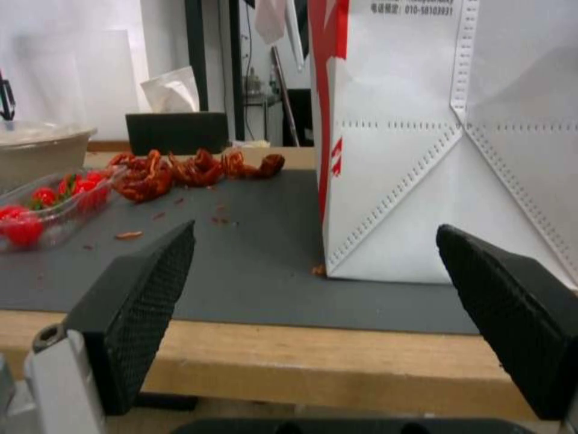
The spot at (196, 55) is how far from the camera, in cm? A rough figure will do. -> roughly 92 cm
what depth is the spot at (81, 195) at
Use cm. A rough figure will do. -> roughly 35 cm
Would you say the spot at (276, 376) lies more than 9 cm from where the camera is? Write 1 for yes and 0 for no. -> 1
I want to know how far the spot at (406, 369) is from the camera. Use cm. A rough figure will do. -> roughly 16 cm
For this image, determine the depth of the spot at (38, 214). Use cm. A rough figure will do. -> roughly 30 cm
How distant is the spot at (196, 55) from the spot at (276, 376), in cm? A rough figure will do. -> roughly 93 cm
